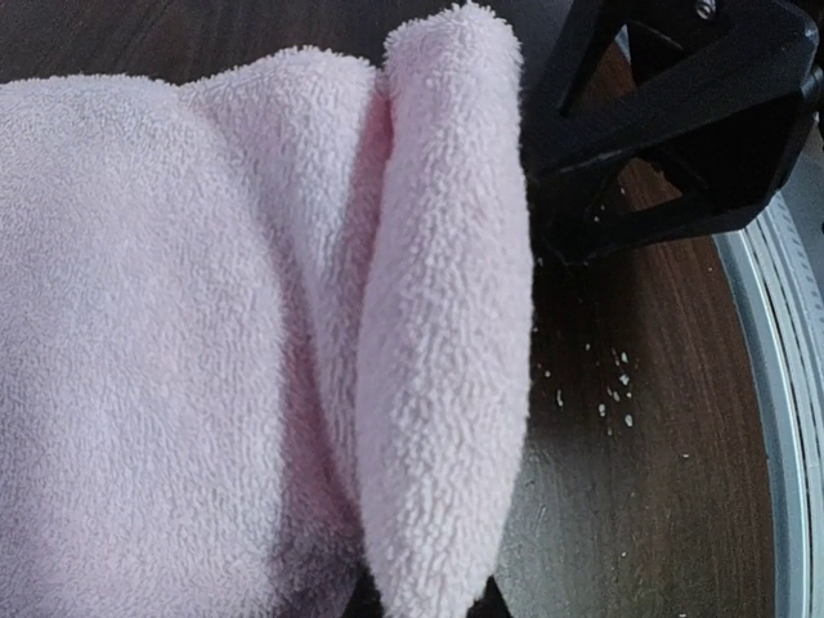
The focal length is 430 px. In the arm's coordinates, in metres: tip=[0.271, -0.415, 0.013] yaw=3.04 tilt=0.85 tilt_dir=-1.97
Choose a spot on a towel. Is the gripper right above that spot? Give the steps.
Towel: at (267, 260)
Going straight down, the gripper lands at: (415, 541)
Gap right in the picture ≈ -0.042 m
Gap up in the picture ≈ 0.060 m
Picture right, in the arm's axes = (cos(yaw), sin(yaw)) = (cos(3.04), sin(3.04)) = (-0.995, 0.101)
Picture up, in the arm's axes = (-sin(yaw), cos(yaw)) = (-0.101, -0.995)
Move = gap right × picture right + gap up × picture up = -0.042 × (-0.995, 0.101) + 0.060 × (-0.101, -0.995) = (0.036, -0.064) m
New position = tip + move = (0.271, -0.415) + (0.036, -0.064) = (0.307, -0.479) m
Length of the move = √(0.036² + (-0.064)²) = 0.073 m
Lined up (within 0.02 m)? 0.073 ≥ 0.02, so no
